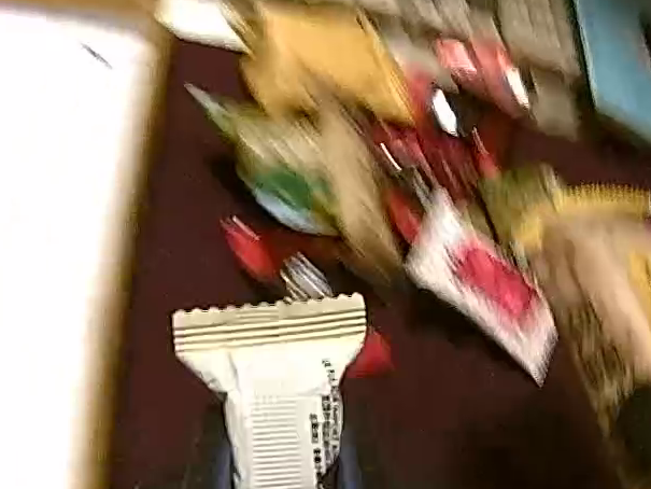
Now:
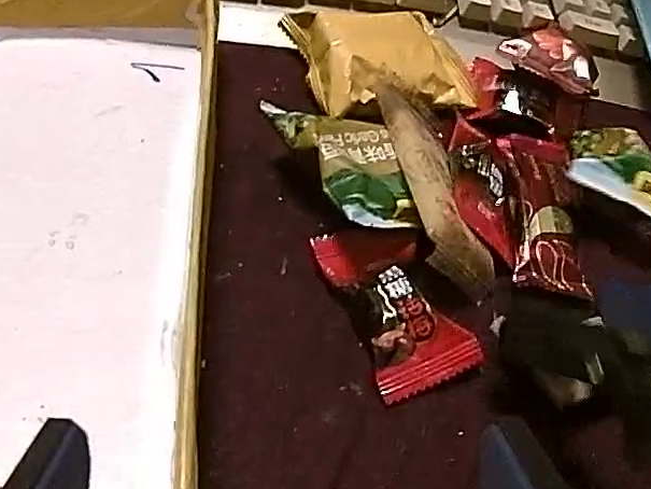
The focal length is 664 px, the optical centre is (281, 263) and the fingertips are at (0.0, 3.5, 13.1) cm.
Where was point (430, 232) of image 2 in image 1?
[349, 235]
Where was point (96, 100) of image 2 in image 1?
[43, 77]
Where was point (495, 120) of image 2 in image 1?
[427, 133]
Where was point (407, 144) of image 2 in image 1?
[337, 150]
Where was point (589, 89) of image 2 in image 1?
[523, 112]
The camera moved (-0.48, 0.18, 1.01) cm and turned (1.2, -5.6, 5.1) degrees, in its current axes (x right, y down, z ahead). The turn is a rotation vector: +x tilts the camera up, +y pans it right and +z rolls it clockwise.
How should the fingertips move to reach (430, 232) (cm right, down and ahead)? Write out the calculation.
Match in image 1: (349, 235)
Lens distortion: too large to triangulate
Depth ≈ 21.2 cm
Right of the camera = (x − centre x) × depth ÷ focal length = (430 − 281) × 21.2 ÷ 664 = 4.8 cm
Down from the camera = (y − centre y) × depth ÷ focal length = (232 − 263) × 21.2 ÷ 664 = -1.0 cm
Offset = (right, down, depth) − fingertips = (4.8, -1.0, 21.2) − (0.0, 3.5, 13.1) = (4.8, -4.5, 8.1) cm
Is that point where the fingertips would close? no
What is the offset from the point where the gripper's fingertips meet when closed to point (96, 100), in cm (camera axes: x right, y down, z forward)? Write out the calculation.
Match in image 1: (43, 77)
Lens distortion: too large to triangulate
Depth ≈ 26.5 cm
Right of the camera ≈ -7.8 cm
Down from the camera ≈ -6.8 cm
Offset = (right, down, depth) − fingertips = (-7.8, -6.8, 26.5) − (0.0, 3.5, 13.1) = (-7.8, -10.3, 13.4) cm
Is that point where the fingertips would close? no
